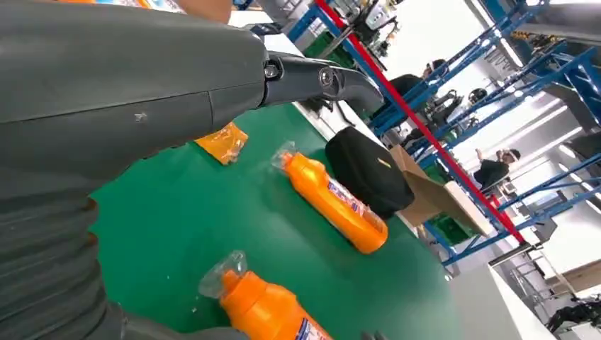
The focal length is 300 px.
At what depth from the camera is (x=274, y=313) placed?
323 mm

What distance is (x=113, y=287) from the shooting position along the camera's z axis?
29.3cm

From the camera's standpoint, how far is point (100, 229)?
1.050ft
